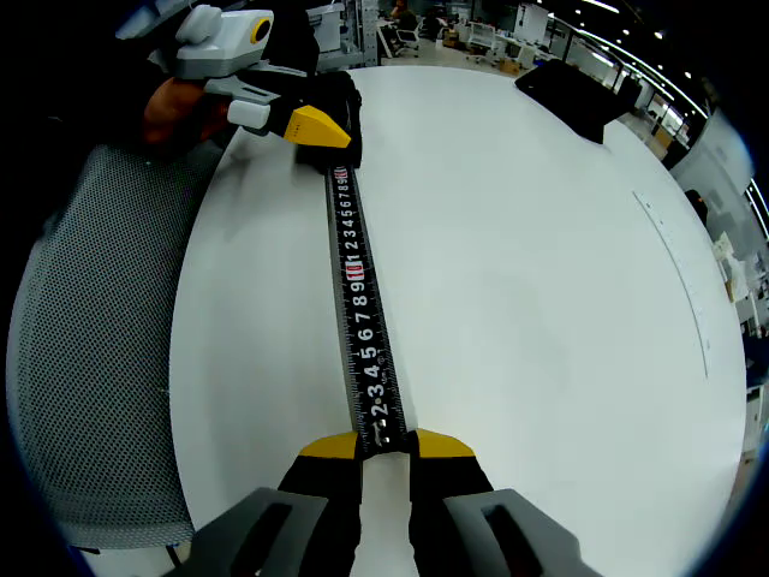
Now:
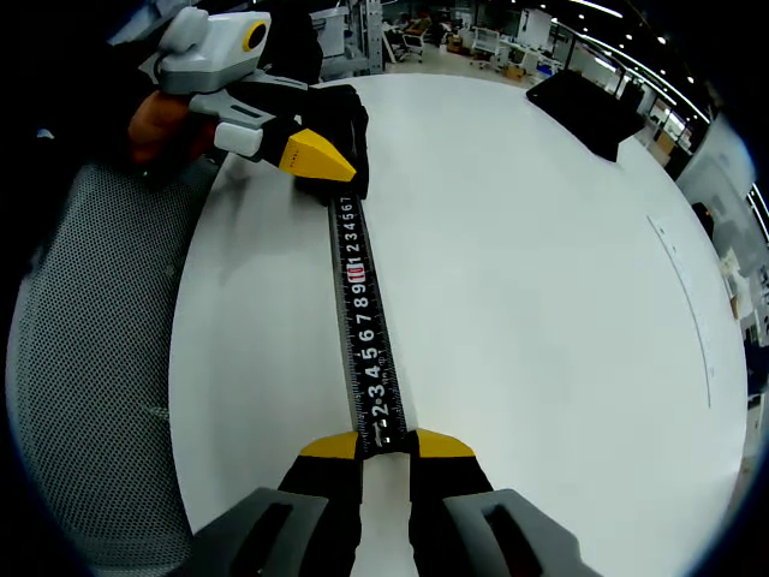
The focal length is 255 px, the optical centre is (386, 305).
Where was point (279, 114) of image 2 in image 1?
[283, 94]
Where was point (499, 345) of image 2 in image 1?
[484, 296]
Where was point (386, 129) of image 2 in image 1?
[379, 116]
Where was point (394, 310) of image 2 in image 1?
[384, 263]
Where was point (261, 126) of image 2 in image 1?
[269, 103]
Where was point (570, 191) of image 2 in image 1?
[555, 169]
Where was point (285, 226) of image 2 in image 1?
[286, 196]
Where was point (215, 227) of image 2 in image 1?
[220, 201]
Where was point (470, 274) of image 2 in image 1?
[455, 234]
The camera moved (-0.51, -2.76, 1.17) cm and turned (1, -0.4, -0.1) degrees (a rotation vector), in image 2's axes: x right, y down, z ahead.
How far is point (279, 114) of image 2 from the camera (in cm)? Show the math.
Match in image 1: (283, 94)
Lens distortion: too large to triangulate
Depth by eye ≈ 13.3 cm
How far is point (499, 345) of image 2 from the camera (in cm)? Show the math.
Match in image 1: (484, 296)
Lens distortion: too large to triangulate
Depth by eye ≈ 14.4 cm
